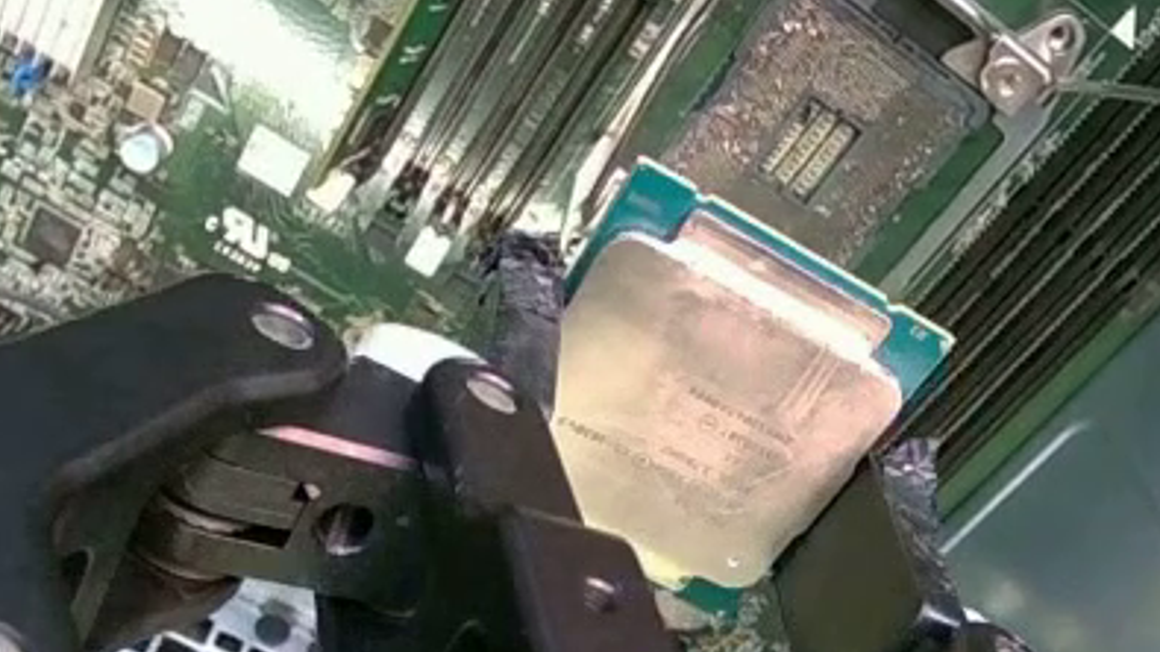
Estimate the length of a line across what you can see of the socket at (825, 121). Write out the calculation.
Actual size ≈ 5.1 cm
Endpoints: (733, 60), (929, 190)
Apparent size = sqrt((929 - 733)^2 + (190 - 60)^2) = 235 px
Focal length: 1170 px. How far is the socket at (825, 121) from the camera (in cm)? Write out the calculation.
Depth = focal length * actual size / apparent size = 1170 * 5.1 / 235 = 25.4 cm
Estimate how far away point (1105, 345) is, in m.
0.271
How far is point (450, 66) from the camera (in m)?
0.238
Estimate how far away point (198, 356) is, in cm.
9.4
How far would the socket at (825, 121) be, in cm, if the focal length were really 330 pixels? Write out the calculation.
Depth = focal length * actual size / apparent size = 330 * 5.1 / 235 = 7.2 cm
